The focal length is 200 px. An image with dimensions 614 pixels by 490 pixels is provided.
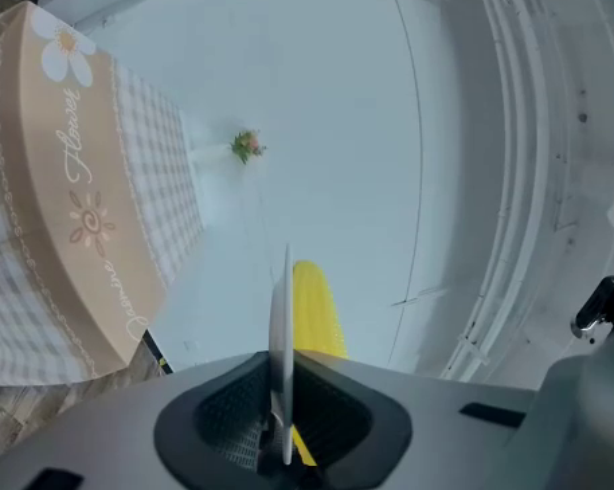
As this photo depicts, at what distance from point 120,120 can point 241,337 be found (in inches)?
51.70

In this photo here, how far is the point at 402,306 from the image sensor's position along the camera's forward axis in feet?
4.899

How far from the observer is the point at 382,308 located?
1.435 m

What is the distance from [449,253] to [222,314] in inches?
66.86

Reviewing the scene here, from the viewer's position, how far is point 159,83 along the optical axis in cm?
66.7

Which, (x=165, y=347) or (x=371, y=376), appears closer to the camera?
(x=371, y=376)

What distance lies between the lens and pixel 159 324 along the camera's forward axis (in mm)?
1046

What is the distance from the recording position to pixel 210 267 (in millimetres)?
1038

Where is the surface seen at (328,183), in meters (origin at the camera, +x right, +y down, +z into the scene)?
(0.117, -0.324, 1.052)

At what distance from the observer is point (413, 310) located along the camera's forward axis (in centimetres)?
154.3

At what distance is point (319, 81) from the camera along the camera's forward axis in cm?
86.3

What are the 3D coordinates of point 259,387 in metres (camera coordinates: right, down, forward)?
(-0.021, 0.071, 0.085)

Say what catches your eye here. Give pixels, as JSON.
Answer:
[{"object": "plate", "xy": [282, 312]}, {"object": "corn", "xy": [317, 306]}]

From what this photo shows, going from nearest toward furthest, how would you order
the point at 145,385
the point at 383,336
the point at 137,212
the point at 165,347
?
the point at 145,385, the point at 137,212, the point at 165,347, the point at 383,336

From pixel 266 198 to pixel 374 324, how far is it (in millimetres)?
1204

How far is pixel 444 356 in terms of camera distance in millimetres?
2032

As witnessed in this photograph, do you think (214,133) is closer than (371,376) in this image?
No

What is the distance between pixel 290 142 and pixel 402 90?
2.383 ft
